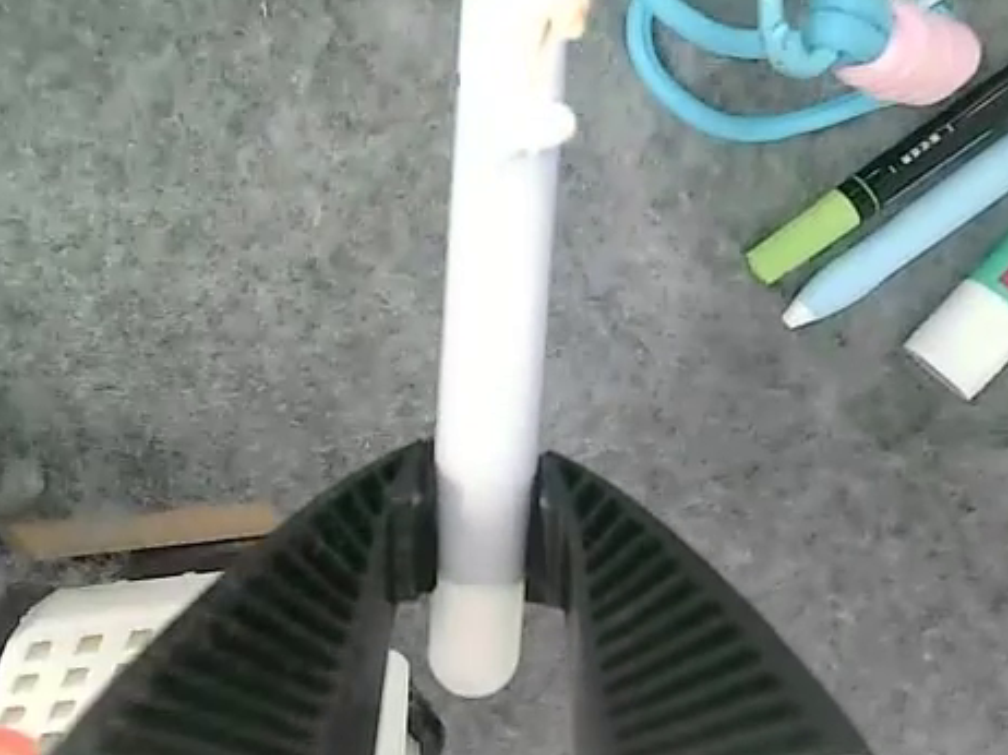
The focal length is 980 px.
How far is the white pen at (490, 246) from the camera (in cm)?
11.5
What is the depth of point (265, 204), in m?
0.215
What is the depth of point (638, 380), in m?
0.234
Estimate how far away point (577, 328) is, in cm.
22.9
